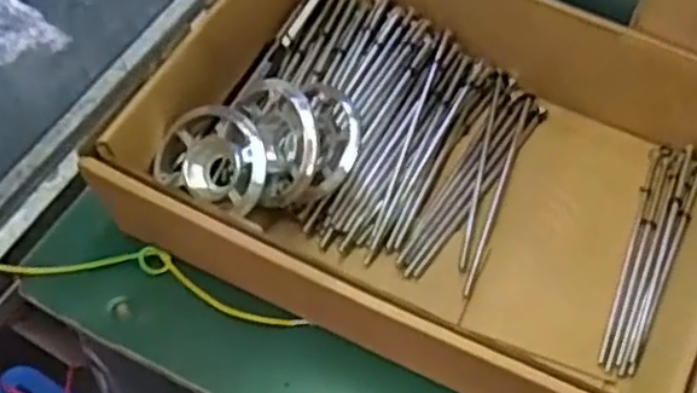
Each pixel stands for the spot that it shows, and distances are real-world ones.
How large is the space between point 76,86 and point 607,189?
1.371ft

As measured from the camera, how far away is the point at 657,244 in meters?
0.527

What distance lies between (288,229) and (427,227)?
9.4cm

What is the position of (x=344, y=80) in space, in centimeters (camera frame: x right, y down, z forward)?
(0.0, -8.3, 57.7)

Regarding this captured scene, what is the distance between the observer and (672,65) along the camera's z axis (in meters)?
0.533

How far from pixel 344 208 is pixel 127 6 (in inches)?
11.27

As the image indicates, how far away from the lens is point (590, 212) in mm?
546

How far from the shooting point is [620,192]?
0.557m

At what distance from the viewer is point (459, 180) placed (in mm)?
549

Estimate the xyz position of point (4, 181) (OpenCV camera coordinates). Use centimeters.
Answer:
(-24.3, -0.9, 58.9)

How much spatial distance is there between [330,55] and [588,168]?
0.686 feet

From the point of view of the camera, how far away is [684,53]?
52.2 cm

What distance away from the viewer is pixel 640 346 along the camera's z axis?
1.592 feet

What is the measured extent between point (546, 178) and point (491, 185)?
4.8 cm

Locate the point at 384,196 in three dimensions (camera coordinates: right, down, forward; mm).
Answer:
(27, 1, 536)

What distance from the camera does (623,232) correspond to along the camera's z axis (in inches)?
21.05

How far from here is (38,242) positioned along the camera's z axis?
560mm
